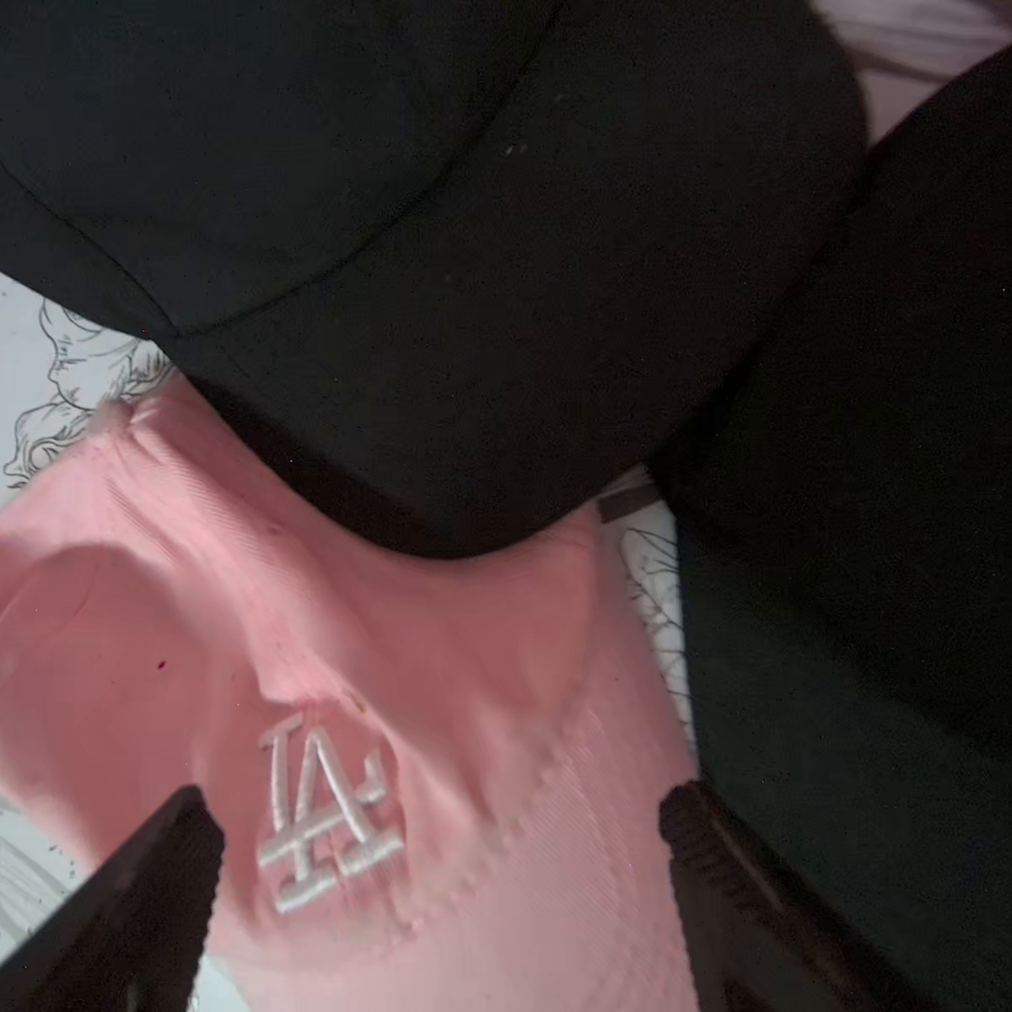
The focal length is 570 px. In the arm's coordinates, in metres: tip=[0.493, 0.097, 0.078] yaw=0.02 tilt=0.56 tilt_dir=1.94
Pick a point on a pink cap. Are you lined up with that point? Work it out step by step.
Pink cap: at (168, 632)
Where the gripper would land: (490, 704)
Gap right in the image: about -0.080 m
Gap up in the image: about 0.021 m
Image right, in the arm's axes = (cos(yaw), sin(yaw)) = (cos(0.02), sin(0.02)) = (1.000, 0.020)
Image up, in the arm's axes = (-sin(yaw), cos(yaw)) = (-0.020, 1.000)
Move = gap right * image right + gap up * image up = -0.080 * (1.000, 0.020) + 0.021 * (-0.020, 1.000) = (-0.080, 0.019) m
Goal = tip + move = (0.493, 0.097) + (-0.080, 0.019) = (0.413, 0.116) m
Length of the move = sqrt((-0.080)^2 + 0.019^2) = 0.082 m
Lined up (within 0.02 m)? 0.082 >= 0.02, so no
